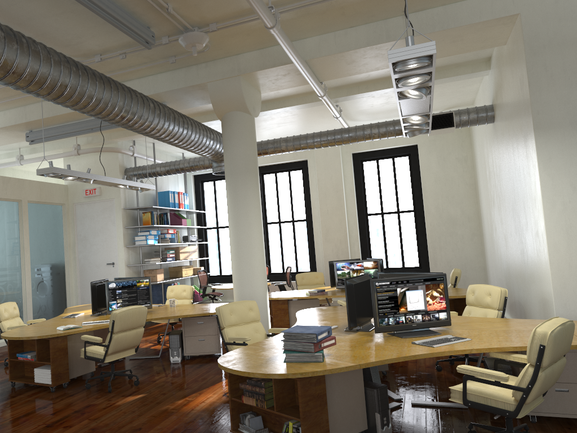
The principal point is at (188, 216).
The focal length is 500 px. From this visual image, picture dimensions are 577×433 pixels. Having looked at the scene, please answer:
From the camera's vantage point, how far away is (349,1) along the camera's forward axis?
582cm

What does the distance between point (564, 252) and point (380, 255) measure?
14683 mm

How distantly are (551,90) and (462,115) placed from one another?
9.53 feet

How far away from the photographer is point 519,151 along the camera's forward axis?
6.51 metres

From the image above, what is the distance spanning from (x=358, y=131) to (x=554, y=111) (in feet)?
12.2

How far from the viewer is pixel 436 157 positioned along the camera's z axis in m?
12.3

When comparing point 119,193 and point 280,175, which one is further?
point 280,175

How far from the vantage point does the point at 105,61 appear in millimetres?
7107

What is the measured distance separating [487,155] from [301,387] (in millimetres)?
7903

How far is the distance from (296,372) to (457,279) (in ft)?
22.1

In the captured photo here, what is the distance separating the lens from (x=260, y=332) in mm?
6062

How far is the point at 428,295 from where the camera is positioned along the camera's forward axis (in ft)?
15.8

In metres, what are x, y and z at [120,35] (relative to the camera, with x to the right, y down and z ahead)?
(-0.86, -2.28, 6.30)

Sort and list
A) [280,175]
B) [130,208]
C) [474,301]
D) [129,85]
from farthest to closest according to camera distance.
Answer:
[280,175]
[130,208]
[129,85]
[474,301]

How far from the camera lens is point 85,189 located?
12125 mm

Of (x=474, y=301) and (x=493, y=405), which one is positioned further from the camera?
(x=474, y=301)

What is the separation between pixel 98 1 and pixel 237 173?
3.25 m

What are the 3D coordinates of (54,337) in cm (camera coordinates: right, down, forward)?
(-171, 155, 640)

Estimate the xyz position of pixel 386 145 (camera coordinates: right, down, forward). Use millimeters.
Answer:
(5052, -1822, 12776)

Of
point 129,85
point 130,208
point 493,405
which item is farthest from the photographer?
point 130,208

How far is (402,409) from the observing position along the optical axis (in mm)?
4866

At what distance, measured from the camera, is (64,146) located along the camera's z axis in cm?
1185

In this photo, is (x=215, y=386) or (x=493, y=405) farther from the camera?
(x=215, y=386)
